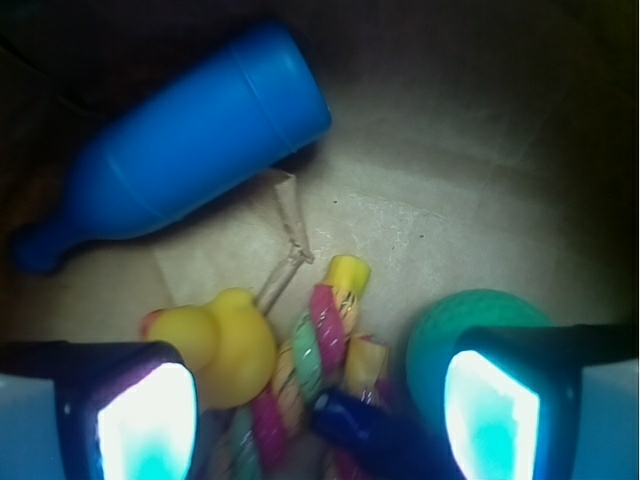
Query: What's the as-the-crow-flies distance from the yellow duck at (224,344) to the surface at (353,276)?
Result: roughly 4.4 centimetres
Query: What's the distance between the surface at (254,45) and the surface at (423,245)?
Result: roughly 8.0 centimetres
Query: Point to the green ball, then give the depth in centimeters.
Result: (450,325), 8.8 centimetres
Query: 6.3 centimetres: is the surface at (340,231) farther than that from the camera? Answer yes or no.
Result: yes
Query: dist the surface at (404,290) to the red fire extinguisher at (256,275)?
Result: I don't see a red fire extinguisher.
